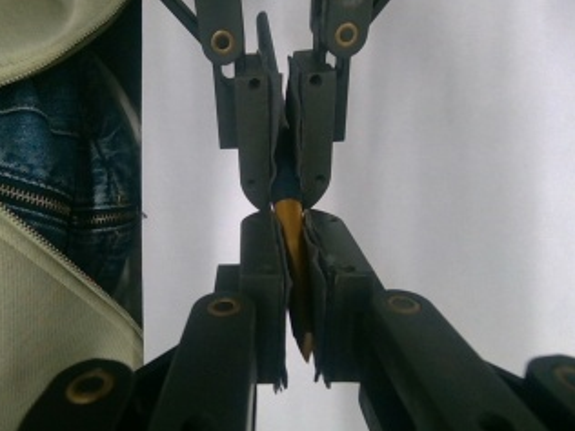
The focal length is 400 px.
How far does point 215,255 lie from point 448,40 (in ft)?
0.516

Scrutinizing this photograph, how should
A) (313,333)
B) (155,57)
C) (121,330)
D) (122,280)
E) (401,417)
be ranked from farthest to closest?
1. (122,280)
2. (121,330)
3. (155,57)
4. (313,333)
5. (401,417)

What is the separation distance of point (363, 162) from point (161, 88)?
0.111m

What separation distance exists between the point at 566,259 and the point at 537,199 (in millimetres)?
32

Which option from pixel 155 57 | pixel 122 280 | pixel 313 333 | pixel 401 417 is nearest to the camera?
pixel 401 417

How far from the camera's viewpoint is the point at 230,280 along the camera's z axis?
0.081 m

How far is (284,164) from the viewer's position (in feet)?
0.316

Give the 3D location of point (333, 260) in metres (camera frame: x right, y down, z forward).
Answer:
(0.009, 0.009, 0.078)

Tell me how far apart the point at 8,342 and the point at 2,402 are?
0.043 m

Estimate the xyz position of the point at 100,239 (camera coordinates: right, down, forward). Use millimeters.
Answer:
(-119, 15, 243)

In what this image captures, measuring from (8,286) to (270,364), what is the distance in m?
0.187

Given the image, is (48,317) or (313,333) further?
(48,317)

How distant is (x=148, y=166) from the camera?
204 millimetres

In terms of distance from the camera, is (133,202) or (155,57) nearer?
(155,57)

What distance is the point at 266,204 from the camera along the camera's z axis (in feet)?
0.312

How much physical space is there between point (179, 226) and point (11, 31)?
0.482 ft

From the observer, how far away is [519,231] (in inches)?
7.97

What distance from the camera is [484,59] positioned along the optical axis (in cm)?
19.9

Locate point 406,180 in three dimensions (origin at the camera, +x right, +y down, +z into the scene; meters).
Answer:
(0.059, -0.017, 0.202)

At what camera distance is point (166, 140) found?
8.00 inches

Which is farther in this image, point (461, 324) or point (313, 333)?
point (461, 324)

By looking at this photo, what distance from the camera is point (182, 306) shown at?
0.207 m

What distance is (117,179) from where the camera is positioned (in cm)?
25.2
